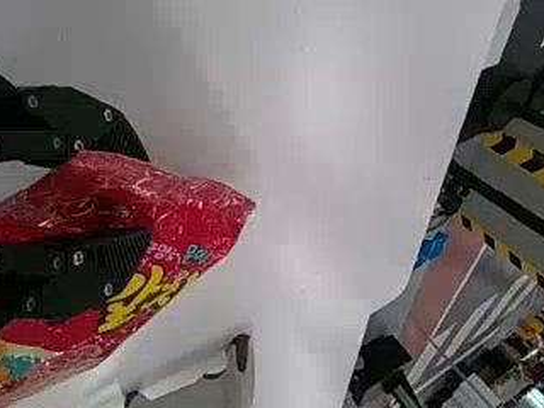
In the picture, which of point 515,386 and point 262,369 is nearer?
point 262,369

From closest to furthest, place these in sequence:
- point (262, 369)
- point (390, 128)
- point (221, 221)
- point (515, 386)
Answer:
point (221, 221) < point (390, 128) < point (262, 369) < point (515, 386)

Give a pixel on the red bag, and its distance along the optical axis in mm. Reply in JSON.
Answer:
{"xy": [201, 211], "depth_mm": 241}

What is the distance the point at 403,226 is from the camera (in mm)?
537

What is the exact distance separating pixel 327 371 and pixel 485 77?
5.554 feet

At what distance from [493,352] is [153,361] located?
464.30 inches

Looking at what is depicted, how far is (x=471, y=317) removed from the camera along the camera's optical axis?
5.757 metres

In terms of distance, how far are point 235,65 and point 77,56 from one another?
0.316ft

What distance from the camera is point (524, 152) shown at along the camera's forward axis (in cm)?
204.8

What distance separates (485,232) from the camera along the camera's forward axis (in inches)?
96.05

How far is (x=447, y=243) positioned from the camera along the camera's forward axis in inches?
120.65

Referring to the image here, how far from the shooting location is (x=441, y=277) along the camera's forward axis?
3.589 metres

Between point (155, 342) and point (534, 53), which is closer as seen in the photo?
point (155, 342)

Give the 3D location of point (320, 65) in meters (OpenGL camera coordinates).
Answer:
(0.037, 0.107, -0.284)

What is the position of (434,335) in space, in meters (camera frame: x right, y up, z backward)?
(2.257, -1.837, -5.134)

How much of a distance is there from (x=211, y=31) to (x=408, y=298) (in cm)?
353.2

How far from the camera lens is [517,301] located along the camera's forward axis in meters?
7.271

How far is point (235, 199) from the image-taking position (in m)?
0.273
